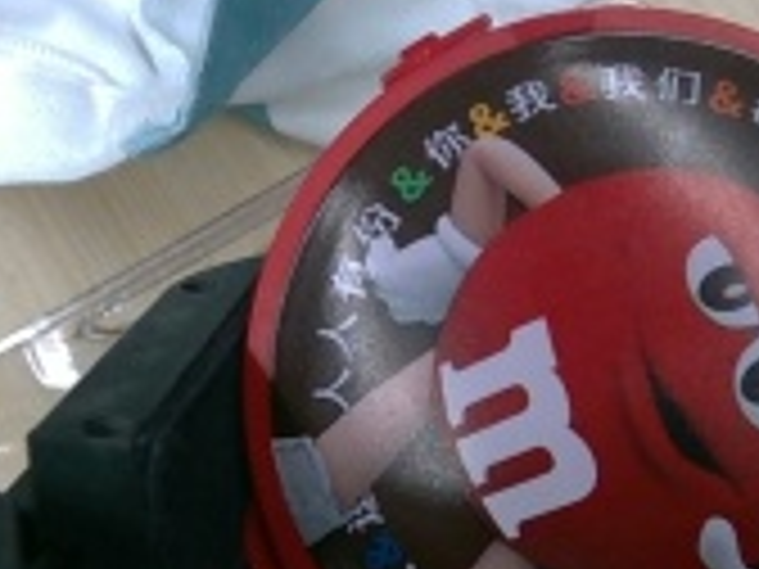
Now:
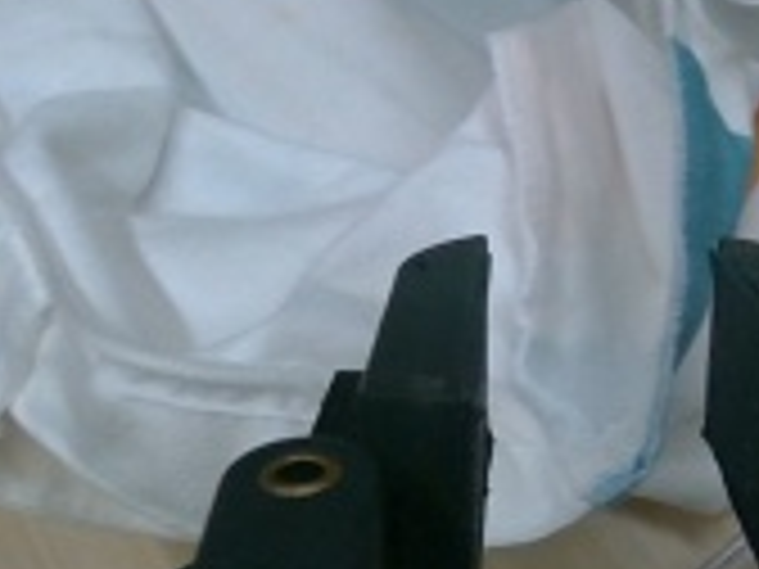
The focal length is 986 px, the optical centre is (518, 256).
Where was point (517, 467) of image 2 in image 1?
[94, 109]
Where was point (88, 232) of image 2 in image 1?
out of view
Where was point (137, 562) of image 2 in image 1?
out of view
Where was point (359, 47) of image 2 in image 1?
out of view
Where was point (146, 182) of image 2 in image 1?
out of view
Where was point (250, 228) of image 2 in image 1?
out of view
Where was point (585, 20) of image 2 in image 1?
out of view
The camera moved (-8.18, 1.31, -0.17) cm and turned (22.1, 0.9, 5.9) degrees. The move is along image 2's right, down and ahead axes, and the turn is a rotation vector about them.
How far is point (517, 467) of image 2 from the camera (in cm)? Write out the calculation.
In image 1: (94, 109)
Lens distortion: small
Corrected for the turn = (94, 109) rotated by (-22.1, -0.9, -5.9) degrees = (71, 542)
Parallax in x = 71 - 517 = -446 px
Pixels from centre = 71 - 518 = -447 px
Depth = (focal length * move right - pixels from centre * move ahead) / parallax = (986 * (-8.18) - (-447) * (-0.17)) / (-446) = (-8065.48 - 75.99) / (-446) = -8141.47 / (-446) = 18.3 cm
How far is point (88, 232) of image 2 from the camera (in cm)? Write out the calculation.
In image 1: out of view, so can't triangulate
Estimated depth: about 18.5 cm
